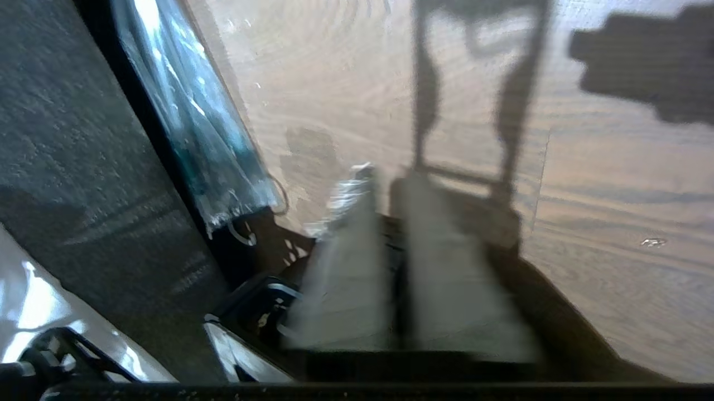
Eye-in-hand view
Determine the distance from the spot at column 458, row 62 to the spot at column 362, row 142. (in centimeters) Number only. 16.2
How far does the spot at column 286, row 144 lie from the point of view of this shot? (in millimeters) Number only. 548
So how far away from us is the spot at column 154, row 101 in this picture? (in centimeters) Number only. 56.5
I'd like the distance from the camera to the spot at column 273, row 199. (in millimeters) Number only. 651
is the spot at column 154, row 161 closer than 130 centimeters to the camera yes
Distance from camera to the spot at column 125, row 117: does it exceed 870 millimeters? no
